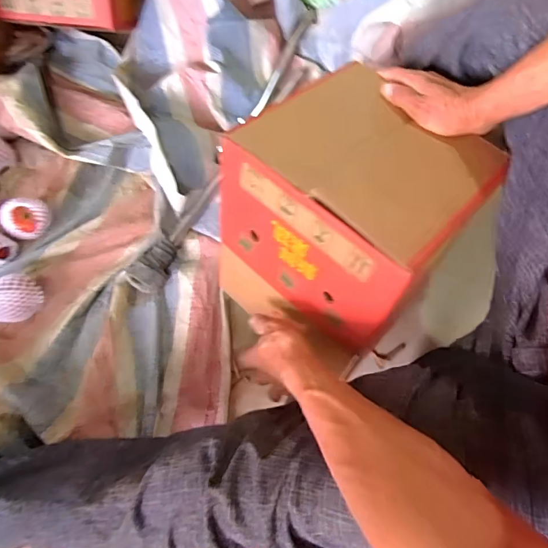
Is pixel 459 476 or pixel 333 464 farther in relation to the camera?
pixel 333 464

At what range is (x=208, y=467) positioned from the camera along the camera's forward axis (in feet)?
1.389

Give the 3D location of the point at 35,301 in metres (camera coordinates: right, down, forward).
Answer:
(-0.373, 0.042, 0.706)

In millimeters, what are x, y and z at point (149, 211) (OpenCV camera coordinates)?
(-235, -119, 834)

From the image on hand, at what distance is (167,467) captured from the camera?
431mm

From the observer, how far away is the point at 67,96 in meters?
0.904

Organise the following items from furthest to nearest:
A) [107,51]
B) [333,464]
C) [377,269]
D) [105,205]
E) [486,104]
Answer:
[107,51], [105,205], [486,104], [377,269], [333,464]

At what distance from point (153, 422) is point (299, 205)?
413mm

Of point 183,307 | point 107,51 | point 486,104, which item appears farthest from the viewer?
point 107,51

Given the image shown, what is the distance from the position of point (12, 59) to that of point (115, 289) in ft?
1.985

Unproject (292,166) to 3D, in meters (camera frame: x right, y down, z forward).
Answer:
(0.019, -0.111, 0.446)

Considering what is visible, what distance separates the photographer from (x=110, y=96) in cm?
94.4

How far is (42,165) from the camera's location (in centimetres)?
85.9

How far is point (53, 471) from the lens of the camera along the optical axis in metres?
0.514

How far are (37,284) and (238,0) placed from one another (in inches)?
27.79

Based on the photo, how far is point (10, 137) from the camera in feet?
2.837

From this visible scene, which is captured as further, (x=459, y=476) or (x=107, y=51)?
(x=107, y=51)

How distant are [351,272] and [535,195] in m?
0.187

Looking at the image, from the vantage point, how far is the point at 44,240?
2.536 ft

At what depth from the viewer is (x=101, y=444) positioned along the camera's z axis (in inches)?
22.49

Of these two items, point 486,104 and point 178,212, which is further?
point 178,212

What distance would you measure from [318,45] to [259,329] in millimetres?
668

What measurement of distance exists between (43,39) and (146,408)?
0.863m
